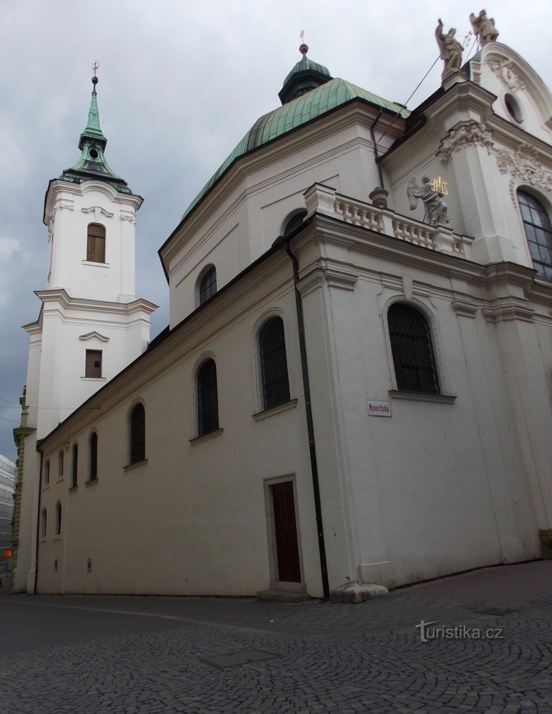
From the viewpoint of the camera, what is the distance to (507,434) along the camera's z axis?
1191 cm

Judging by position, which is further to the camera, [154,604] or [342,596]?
[154,604]

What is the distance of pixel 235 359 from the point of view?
41.1 feet

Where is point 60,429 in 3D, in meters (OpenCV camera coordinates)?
(-9.57, 3.22, 25.45)

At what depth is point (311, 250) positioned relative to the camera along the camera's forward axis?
10477 mm

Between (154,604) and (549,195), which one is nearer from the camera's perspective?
(154,604)

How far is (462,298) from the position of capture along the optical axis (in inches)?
488

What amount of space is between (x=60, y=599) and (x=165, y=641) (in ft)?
47.1

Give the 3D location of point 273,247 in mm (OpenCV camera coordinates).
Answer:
(-48, -2114, 11094)

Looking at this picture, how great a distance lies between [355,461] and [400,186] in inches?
358

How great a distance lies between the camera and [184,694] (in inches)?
179

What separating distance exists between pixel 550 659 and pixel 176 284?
1802 cm

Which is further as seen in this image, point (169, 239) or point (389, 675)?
point (169, 239)

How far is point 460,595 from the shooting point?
7.97 metres

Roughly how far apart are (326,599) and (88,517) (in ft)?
46.8

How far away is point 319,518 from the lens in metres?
9.38

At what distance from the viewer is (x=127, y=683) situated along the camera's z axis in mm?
5020

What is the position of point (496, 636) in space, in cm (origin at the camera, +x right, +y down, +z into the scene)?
(212, 269, 550)

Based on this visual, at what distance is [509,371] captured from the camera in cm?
1255

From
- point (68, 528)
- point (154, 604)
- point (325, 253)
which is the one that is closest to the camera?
point (325, 253)

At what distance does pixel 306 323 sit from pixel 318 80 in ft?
57.9

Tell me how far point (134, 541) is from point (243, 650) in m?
11.4

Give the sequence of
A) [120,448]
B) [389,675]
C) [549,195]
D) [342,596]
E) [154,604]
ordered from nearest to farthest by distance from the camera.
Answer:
[389,675] → [342,596] → [154,604] → [549,195] → [120,448]
